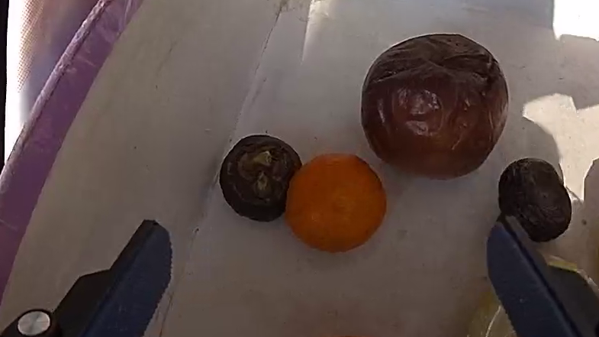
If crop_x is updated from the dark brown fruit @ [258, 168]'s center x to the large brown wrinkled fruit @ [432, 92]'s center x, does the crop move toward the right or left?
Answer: right
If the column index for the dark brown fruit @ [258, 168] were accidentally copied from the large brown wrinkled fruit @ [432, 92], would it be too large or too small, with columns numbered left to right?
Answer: too large
